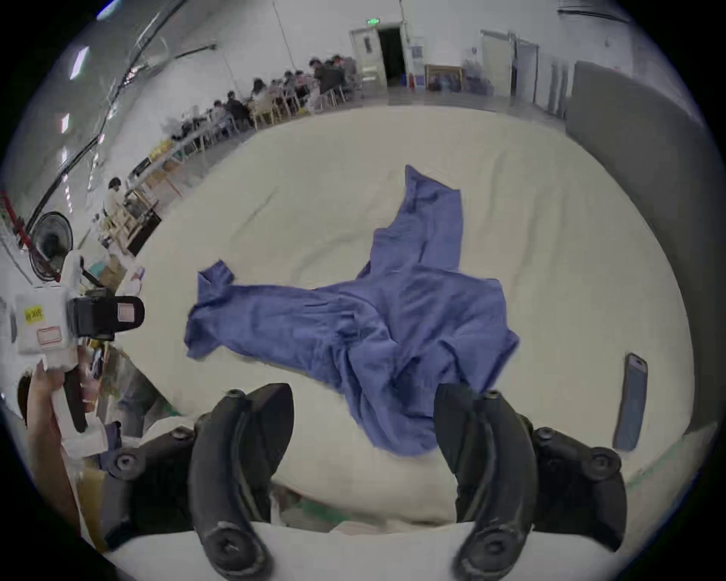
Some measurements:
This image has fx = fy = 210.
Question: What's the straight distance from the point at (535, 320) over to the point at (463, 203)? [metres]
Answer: They're about 0.245m apart.

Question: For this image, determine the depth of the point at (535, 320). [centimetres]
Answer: Estimated at 22.0cm.

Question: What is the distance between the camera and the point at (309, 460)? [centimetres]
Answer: It's about 18.8cm away.

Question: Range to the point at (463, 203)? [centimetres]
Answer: It's 35.3cm away.

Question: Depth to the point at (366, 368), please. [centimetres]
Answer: I'd say 21.3cm.

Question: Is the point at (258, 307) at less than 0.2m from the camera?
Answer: No

